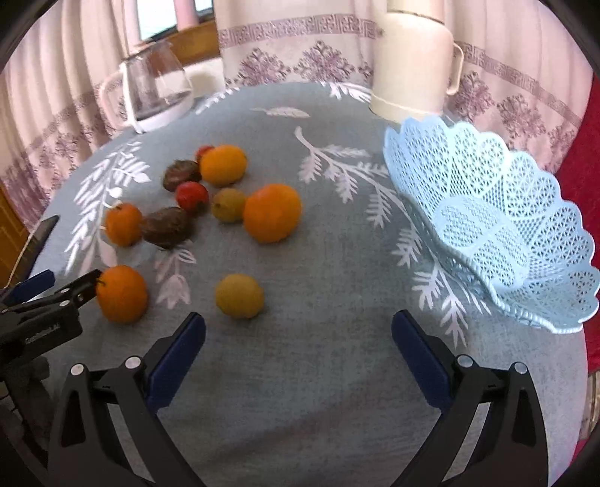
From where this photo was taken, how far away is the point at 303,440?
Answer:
I'd estimate 3 inches.
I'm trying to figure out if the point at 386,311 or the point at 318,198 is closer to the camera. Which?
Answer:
That would be the point at 386,311.
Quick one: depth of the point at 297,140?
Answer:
Approximately 10 inches.
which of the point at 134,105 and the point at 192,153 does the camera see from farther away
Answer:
The point at 134,105 lies farther out.
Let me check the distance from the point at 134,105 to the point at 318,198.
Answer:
My estimate is 18 inches.
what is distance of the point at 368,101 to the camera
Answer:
Approximately 14 inches.
